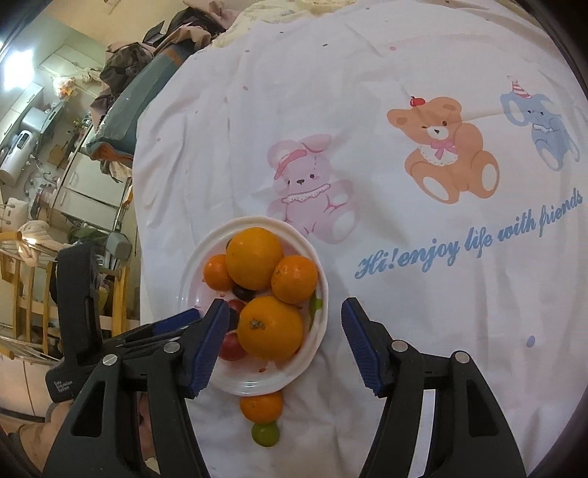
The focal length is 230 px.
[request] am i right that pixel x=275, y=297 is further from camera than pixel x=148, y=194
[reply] No
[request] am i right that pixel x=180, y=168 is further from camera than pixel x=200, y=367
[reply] Yes
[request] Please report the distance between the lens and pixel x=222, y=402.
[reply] About 21.4 cm from the camera.
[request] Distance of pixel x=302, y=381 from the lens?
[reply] Around 19.2 cm.
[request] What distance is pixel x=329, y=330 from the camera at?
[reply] Estimated at 18.8 cm.
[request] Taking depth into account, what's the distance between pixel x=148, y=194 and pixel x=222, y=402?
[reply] 39.3 cm or so.
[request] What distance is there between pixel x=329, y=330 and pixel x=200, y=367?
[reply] Best guess: 14.0 cm.
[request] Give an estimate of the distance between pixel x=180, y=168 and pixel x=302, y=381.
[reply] Estimated: 39.7 cm.
